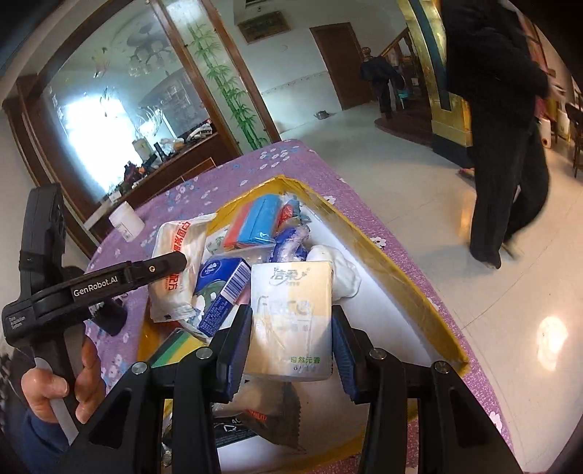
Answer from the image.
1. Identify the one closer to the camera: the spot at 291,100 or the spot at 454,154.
spot at 454,154
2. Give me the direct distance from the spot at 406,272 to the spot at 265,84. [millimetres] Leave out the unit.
4611
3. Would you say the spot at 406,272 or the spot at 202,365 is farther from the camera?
spot at 406,272
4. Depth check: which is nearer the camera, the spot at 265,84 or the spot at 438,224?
spot at 438,224
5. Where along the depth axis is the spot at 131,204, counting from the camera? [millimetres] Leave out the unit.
1146
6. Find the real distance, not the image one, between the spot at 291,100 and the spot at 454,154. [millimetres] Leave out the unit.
3449
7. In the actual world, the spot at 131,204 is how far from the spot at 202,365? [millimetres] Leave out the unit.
1477
